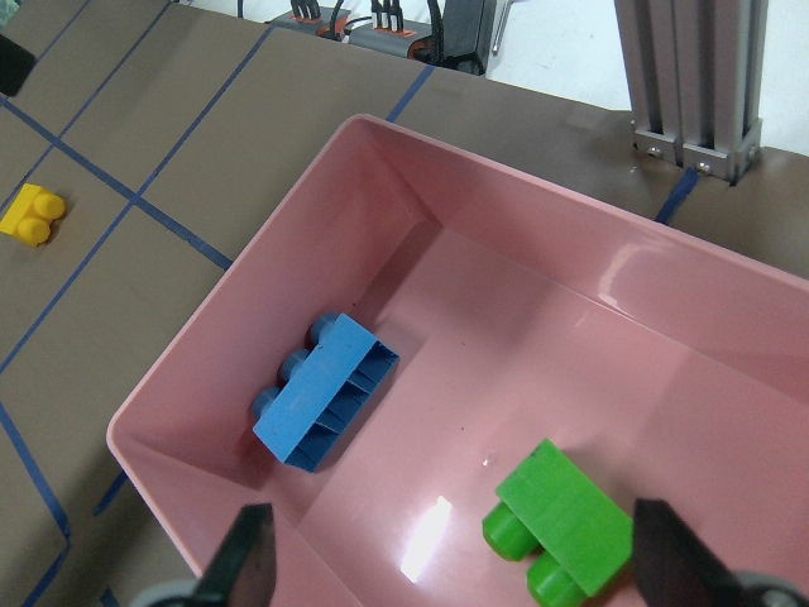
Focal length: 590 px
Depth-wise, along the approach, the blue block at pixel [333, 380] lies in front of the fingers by 21 centimetres.
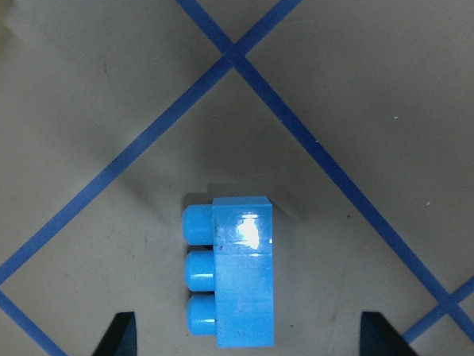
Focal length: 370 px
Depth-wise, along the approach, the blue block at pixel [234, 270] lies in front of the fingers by 7 centimetres.
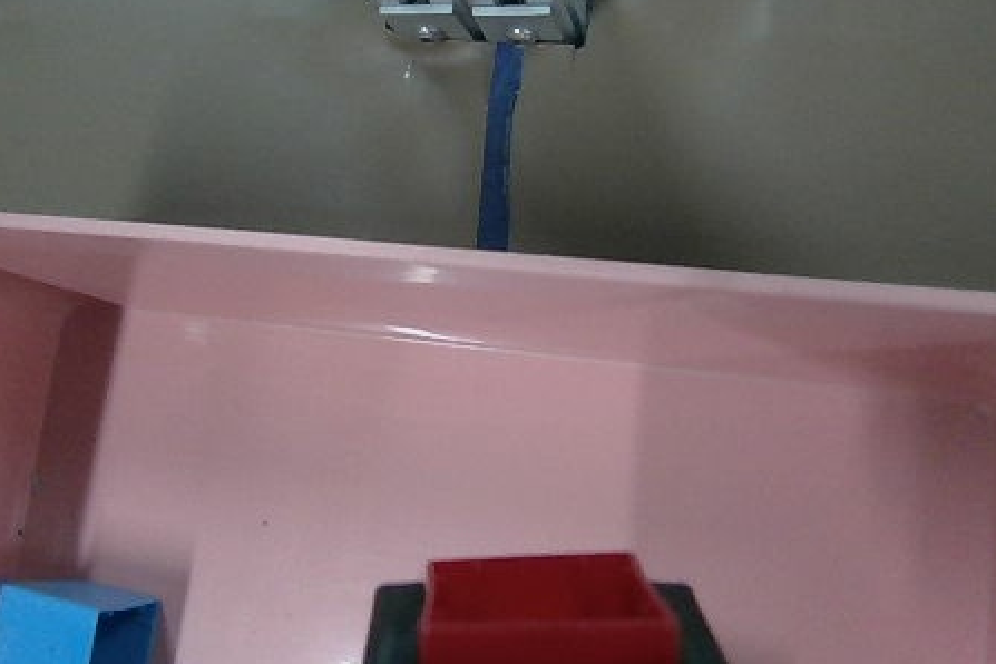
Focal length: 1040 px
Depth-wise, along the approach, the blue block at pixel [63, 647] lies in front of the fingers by 14 centimetres.
